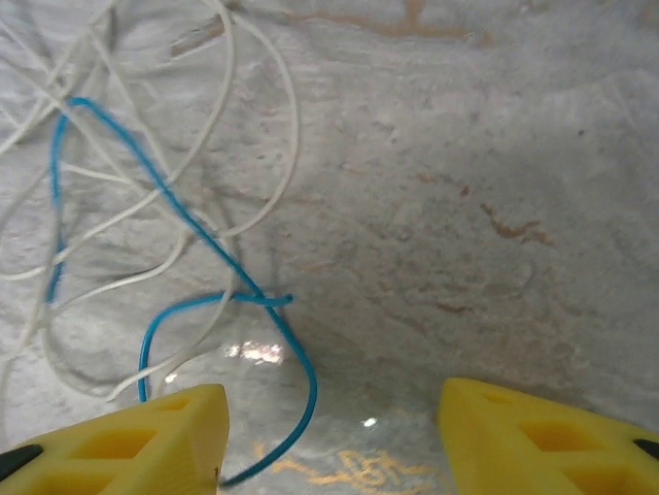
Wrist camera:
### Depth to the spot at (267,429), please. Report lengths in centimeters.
11.0 centimeters

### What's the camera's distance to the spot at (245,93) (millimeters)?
101 millimeters

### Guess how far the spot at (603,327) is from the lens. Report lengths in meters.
0.080 meters

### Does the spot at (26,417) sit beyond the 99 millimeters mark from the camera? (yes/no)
yes

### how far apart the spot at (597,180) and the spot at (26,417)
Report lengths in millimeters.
190 millimeters

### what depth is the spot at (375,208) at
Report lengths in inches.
3.7 inches

